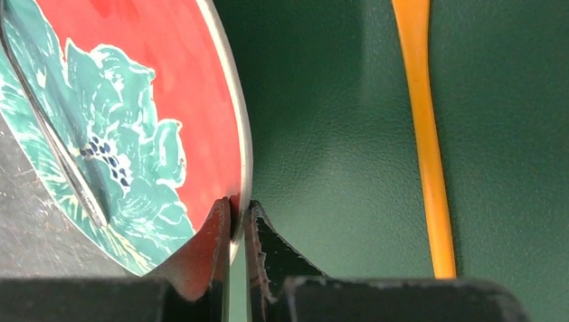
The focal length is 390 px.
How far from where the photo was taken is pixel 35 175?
0.973ft

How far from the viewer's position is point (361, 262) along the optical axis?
195 millimetres

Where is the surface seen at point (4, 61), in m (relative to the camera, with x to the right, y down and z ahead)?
(-0.167, -0.060, 0.215)

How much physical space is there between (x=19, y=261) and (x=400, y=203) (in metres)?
0.407

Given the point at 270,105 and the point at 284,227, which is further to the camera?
the point at 284,227

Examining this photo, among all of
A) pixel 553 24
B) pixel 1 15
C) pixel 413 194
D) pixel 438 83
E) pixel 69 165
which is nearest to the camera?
pixel 553 24

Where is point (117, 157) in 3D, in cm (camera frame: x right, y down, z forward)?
(-9.2, -0.2, 20.6)

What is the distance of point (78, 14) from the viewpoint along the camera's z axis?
175 mm

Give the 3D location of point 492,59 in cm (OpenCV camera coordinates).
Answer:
(6.8, -3.3, 13.6)

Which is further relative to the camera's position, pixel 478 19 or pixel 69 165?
pixel 69 165

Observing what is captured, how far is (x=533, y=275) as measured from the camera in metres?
0.163

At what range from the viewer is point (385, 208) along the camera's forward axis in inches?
6.95

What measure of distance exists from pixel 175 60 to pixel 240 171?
5.5 centimetres

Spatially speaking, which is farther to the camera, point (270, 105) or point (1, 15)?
point (1, 15)

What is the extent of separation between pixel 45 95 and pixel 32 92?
0.48 inches

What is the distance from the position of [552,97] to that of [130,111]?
0.169m

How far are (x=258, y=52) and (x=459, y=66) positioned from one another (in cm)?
7.8

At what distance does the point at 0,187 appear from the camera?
0.335 metres

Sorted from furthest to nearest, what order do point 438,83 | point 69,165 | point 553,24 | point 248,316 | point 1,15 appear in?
1. point 69,165
2. point 1,15
3. point 438,83
4. point 553,24
5. point 248,316

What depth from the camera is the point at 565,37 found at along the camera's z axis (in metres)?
0.126

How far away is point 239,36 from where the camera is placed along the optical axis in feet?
0.557

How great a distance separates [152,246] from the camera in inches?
8.39

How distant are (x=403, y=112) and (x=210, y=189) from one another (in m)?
0.085
